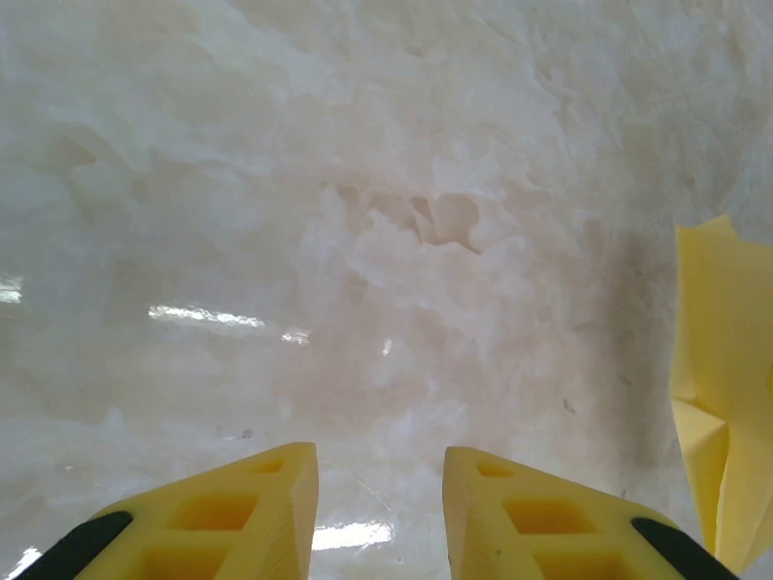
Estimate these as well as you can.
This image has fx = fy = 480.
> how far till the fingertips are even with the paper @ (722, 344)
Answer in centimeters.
12 centimeters.
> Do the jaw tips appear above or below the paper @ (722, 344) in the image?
In the image, the jaw tips are below the paper @ (722, 344).
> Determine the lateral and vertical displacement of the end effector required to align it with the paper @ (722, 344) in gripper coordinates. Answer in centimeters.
You'd move 16 centimeters right and 4 centimeters down.
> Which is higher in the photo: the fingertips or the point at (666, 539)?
In the photo, the fingertips appear higher than the point at (666, 539).
